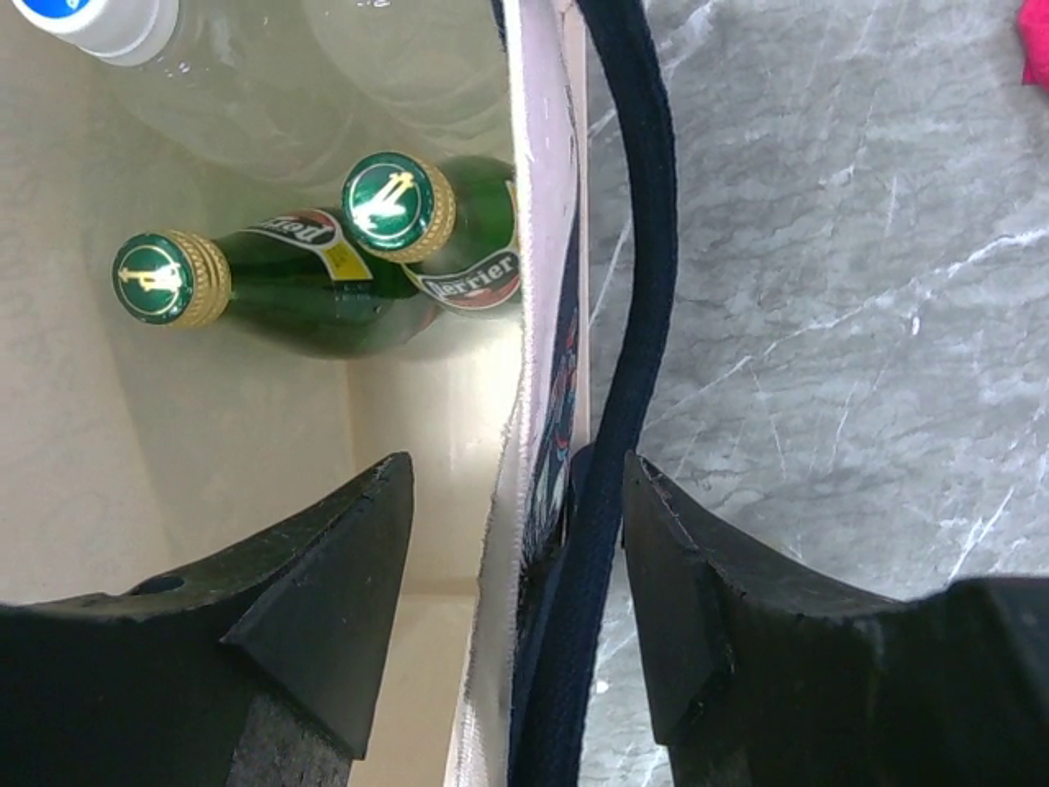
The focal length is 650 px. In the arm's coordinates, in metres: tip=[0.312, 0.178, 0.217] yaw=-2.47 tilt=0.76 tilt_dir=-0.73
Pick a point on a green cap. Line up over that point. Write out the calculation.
Green cap: at (399, 200)
Going straight down, the gripper lands at: (590, 376)
Error right in the image ≈ -0.034 m
Error up in the image ≈ 0.064 m
Image right, in the arm's axes = (cos(yaw), sin(yaw)) = (cos(-2.47), sin(-2.47)) = (-0.783, -0.622)
Image up, in the arm's axes = (-sin(yaw), cos(yaw)) = (0.622, -0.783)
Move = error right × image right + error up × image up = -0.034 × (-0.783, -0.622) + 0.064 × (0.622, -0.783) = (0.066, -0.029) m
Goal = tip + move = (0.312, 0.178) + (0.066, -0.029) = (0.378, 0.149) m
Distance to move = √(0.066² + (-0.029)²) = 0.072 m
Lined up to begin with (within 0.02 m)? 0.072 ≥ 0.02, so no
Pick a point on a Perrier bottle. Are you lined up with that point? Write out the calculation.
Perrier bottle: at (286, 277)
Going straight down, the gripper lands at: (590, 376)
Error right in the image ≈ -0.092 m
Error up in the image ≈ 0.048 m
Image right, in the arm's axes = (cos(yaw), sin(yaw)) = (cos(-2.47), sin(-2.47)) = (-0.783, -0.622)
Image up, in the arm's axes = (-sin(yaw), cos(yaw)) = (0.622, -0.783)
Move = error right × image right + error up × image up = -0.092 × (-0.783, -0.622) + 0.048 × (0.622, -0.783) = (0.102, 0.020) m
Goal = tip + move = (0.312, 0.178) + (0.102, 0.020) = (0.414, 0.198) m
Distance to move = √(0.102² + 0.020²) = 0.104 m
Lined up (within 0.02 m)? 0.104 ≥ 0.02, so no
